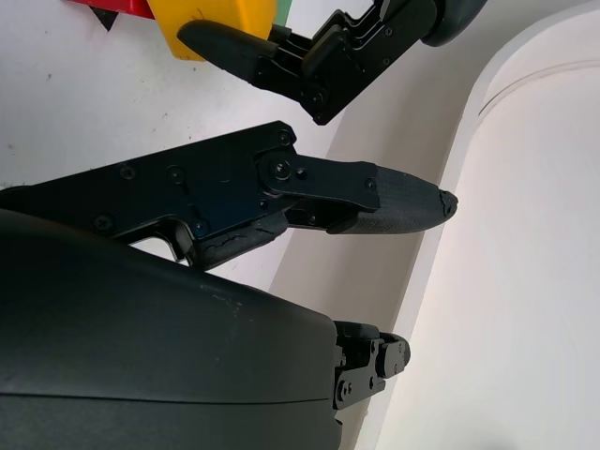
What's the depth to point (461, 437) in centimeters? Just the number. 59.1
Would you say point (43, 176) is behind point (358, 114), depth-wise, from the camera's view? no
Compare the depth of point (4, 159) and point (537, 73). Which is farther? point (537, 73)
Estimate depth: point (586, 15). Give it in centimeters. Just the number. 72.0
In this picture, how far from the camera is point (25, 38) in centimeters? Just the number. 17.4
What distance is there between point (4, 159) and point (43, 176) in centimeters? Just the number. 2.3
